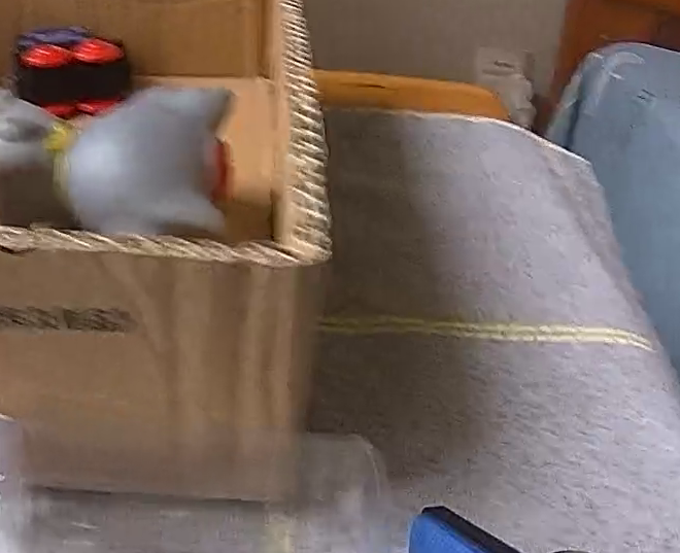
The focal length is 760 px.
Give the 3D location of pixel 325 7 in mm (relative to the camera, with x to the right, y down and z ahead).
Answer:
(-9, -385, 1063)

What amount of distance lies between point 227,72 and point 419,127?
0.315 feet

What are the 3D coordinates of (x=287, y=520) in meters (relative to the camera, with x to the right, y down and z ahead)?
(-0.012, 0.060, 0.185)

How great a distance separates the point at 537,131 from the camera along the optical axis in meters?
1.07

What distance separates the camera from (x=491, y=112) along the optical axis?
15.66 inches

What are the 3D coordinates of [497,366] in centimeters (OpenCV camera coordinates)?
(5.1, 2.8, 24.2)

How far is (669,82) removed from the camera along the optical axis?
0.81 meters

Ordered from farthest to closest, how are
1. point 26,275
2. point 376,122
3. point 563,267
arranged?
point 376,122
point 563,267
point 26,275

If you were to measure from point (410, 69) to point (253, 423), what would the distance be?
1.04m

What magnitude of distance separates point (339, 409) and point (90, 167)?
98 millimetres

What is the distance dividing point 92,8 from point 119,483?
24.9 centimetres

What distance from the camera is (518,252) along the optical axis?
0.30m

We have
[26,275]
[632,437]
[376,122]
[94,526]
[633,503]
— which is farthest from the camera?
[376,122]

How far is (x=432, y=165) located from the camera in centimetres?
33.9

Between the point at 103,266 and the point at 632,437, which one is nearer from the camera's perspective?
the point at 103,266

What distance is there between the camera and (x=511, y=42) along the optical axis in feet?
3.66

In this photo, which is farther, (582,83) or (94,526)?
(582,83)

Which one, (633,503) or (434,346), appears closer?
(633,503)

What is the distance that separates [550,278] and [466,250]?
0.112 ft

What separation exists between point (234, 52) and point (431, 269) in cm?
15.4

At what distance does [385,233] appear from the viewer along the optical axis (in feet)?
0.96

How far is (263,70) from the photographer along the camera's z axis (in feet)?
1.19

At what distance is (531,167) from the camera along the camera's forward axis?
0.35 metres
